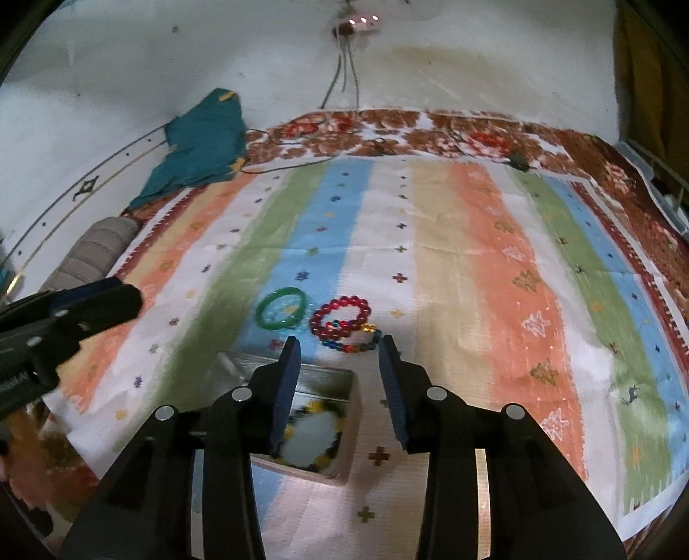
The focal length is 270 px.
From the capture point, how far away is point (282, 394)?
0.083 metres

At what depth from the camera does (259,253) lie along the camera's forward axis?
445 millimetres

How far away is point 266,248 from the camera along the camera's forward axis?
45.3 centimetres

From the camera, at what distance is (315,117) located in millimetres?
902

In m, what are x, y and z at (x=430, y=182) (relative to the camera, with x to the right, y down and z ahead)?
(0.199, -0.226, 0.553)

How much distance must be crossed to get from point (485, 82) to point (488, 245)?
77.9cm

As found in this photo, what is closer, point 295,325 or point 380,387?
point 380,387

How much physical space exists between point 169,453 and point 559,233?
60.0 centimetres

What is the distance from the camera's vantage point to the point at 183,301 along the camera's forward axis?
38.0 cm

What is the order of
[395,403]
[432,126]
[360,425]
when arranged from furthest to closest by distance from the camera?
[432,126], [360,425], [395,403]

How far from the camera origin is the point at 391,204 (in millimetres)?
495

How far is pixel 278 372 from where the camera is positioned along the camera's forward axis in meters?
0.091

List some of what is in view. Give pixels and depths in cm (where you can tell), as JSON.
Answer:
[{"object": "yellow-and-dark bead bracelet", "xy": [318, 407]}, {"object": "red bead bracelet", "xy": [344, 301]}, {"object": "green bangle", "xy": [259, 314]}, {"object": "multicoloured bead bracelet", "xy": [353, 346]}, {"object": "open metal tin", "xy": [351, 413], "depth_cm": 19.0}]

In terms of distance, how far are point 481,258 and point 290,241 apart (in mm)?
319

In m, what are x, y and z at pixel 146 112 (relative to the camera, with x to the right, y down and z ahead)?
(-0.923, -0.791, 0.780)

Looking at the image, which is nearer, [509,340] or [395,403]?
[395,403]

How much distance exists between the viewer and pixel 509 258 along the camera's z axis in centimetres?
35.4

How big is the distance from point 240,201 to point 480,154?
69.3 centimetres
